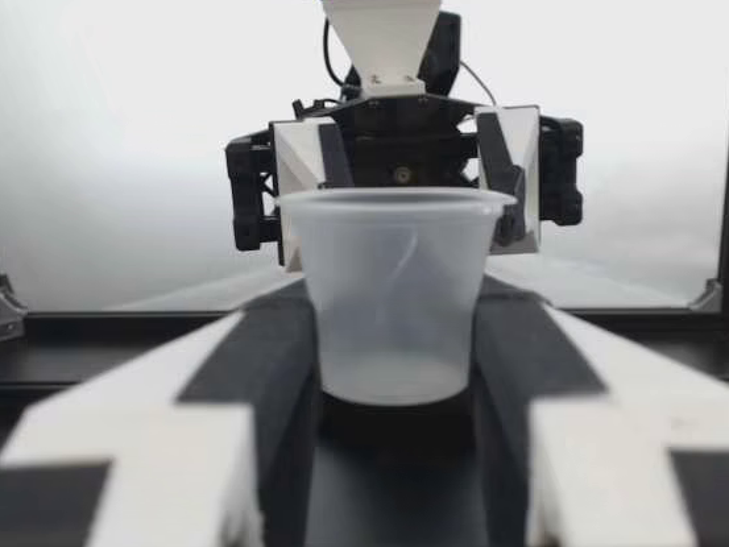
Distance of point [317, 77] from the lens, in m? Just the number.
0.882
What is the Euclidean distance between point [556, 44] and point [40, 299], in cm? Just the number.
62.1
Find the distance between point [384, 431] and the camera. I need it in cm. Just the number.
63.0
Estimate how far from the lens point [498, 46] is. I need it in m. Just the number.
0.835
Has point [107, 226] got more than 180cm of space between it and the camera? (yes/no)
No
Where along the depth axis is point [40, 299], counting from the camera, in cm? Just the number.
94.9
